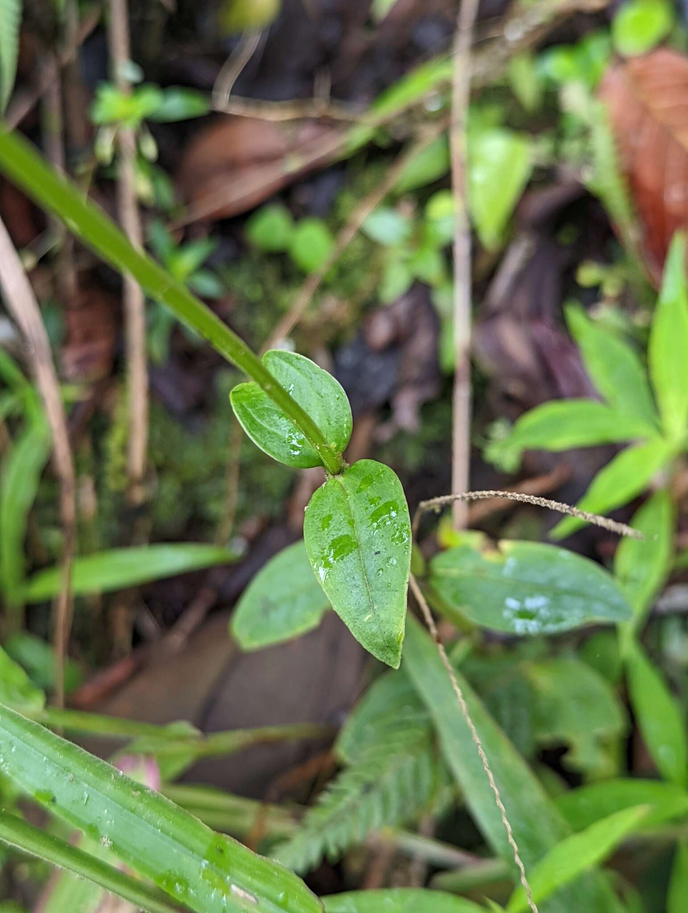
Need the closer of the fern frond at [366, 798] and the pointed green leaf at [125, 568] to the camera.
The fern frond, it seems.

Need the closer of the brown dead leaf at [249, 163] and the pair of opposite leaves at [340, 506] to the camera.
The pair of opposite leaves, it seems.

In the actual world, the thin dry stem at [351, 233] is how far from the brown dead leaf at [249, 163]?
approx 45 mm

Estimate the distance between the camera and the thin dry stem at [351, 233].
Its depth is about 296 mm.

